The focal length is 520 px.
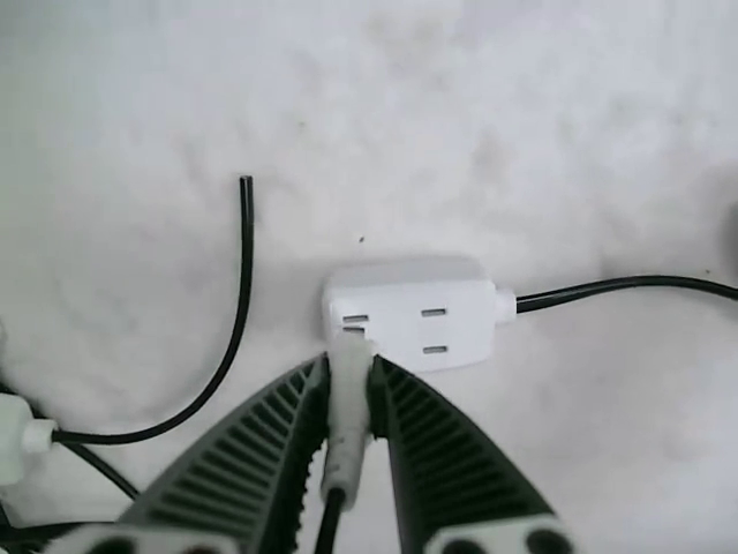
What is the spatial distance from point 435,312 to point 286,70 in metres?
0.075

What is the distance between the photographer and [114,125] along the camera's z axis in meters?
0.138

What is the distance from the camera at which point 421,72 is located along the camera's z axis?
0.126m

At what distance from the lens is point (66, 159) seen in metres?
0.142

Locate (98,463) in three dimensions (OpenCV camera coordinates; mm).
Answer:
(-91, 67, 185)

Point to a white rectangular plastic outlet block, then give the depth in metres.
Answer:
(415,306), 0.147 metres

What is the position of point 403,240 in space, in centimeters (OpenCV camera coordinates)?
(1.3, -0.9, 14.8)

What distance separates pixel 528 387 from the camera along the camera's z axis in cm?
17.1

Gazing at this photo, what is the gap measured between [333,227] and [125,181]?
59 mm

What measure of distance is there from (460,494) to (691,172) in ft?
0.341

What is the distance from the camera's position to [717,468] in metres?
0.187

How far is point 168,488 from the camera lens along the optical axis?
0.087 meters

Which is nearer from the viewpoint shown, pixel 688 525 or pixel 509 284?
pixel 509 284

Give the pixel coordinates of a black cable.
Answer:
[624,285]

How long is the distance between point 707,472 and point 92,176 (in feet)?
0.741

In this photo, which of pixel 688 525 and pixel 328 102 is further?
pixel 688 525

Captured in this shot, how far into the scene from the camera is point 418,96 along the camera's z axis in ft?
0.423

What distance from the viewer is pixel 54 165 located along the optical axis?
0.470 feet

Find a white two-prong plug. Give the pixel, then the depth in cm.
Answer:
(345,416), 12.1 cm
